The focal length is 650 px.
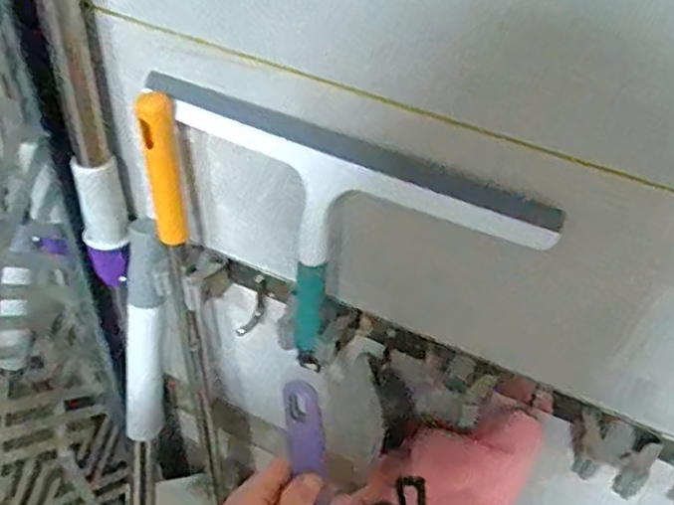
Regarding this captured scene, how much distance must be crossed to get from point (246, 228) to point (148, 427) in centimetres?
22.7

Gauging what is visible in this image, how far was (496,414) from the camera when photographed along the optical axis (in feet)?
1.568

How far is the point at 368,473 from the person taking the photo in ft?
1.667

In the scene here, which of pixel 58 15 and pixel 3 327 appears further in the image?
pixel 3 327

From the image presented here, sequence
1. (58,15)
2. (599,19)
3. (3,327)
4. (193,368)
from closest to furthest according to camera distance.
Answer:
(58,15)
(599,19)
(3,327)
(193,368)

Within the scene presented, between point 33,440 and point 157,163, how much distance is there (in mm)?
319

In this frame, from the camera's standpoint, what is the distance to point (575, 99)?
466mm

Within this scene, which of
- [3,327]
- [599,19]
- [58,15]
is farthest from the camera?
[3,327]

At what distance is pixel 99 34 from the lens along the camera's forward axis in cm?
41.0

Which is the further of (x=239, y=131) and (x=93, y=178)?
(x=93, y=178)

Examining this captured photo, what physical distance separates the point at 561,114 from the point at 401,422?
0.258 meters

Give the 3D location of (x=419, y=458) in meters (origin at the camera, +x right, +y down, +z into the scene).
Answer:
(0.063, 0.157, 0.497)

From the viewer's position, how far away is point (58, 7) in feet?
1.270

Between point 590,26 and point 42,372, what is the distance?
1.676 ft

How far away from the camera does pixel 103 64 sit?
426 millimetres

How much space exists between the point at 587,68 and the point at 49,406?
20.65 inches

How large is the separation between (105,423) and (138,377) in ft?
0.509

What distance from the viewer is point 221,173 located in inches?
18.05

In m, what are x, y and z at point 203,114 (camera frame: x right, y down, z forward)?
(-0.084, -0.087, 0.413)

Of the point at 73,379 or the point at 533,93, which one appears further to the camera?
the point at 73,379

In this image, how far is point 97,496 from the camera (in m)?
0.744

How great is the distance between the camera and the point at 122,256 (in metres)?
0.520

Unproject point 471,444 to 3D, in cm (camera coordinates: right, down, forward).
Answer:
(9.9, 14.2, 48.4)
